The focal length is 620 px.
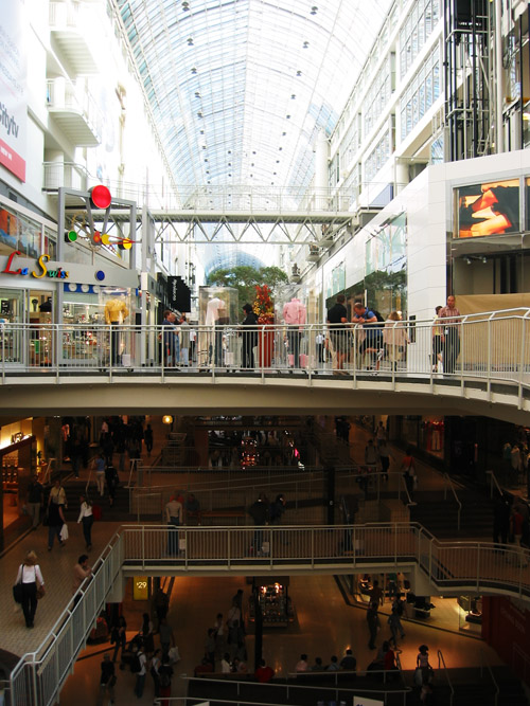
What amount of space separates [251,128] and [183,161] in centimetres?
838

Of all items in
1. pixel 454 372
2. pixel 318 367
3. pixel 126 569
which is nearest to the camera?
pixel 454 372

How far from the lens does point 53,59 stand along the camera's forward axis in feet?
77.3

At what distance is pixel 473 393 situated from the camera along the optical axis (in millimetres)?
9891

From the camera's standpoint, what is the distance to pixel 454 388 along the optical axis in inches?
416

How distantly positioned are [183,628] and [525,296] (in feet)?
47.6

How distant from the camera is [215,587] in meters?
23.7

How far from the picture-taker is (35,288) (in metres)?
18.8

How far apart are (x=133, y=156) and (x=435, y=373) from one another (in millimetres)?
33496

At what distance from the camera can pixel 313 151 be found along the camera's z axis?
2295 inches

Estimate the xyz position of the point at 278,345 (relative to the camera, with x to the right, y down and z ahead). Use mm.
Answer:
(297, -167, 14000)

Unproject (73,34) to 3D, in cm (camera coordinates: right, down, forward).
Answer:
(-734, -1224, 2392)

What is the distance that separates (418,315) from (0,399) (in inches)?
495

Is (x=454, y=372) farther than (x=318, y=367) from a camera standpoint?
No

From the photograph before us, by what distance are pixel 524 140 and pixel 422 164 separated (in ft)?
36.9

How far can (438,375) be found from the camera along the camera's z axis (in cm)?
1118

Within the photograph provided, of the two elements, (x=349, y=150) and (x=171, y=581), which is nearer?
(x=171, y=581)

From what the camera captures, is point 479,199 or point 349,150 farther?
point 349,150

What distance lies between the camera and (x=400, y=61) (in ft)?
100

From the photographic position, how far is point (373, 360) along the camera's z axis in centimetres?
1254

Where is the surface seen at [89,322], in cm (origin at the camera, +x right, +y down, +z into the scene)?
(-574, -101, 2042)

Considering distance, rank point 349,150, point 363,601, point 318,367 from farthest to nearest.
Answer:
point 349,150 → point 363,601 → point 318,367

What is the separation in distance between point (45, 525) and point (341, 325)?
444 inches
